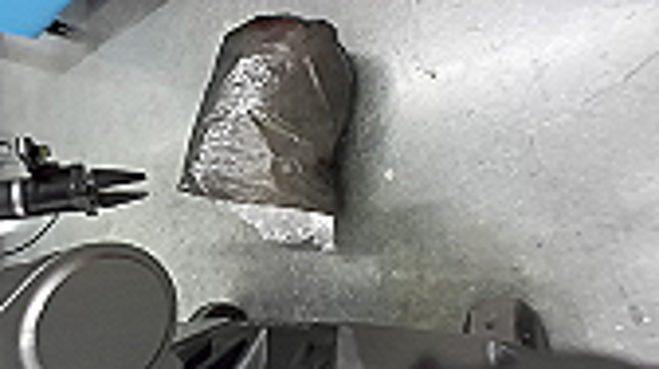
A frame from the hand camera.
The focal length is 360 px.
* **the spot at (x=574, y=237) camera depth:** 453 mm
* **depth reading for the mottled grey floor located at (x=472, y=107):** 531 mm
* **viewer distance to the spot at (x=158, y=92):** 1043 mm
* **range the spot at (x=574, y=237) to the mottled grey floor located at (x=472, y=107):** 223 mm
